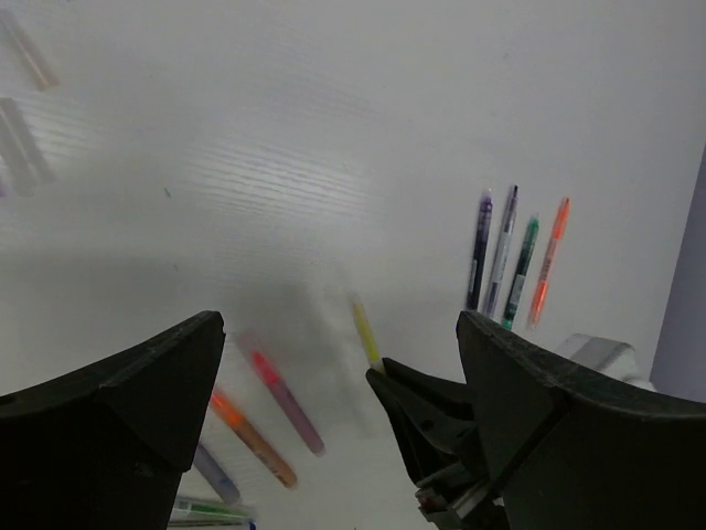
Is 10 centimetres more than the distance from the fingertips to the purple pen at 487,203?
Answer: No
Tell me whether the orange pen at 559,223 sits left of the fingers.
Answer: No
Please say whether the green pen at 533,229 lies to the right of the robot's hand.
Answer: Yes
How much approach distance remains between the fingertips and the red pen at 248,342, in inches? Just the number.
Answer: 2.5
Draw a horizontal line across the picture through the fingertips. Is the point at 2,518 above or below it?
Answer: Below
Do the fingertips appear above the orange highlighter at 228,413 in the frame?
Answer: Yes
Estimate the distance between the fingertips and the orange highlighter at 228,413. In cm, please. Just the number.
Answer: 17.4
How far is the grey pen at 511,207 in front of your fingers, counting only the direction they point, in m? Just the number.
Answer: 0.220
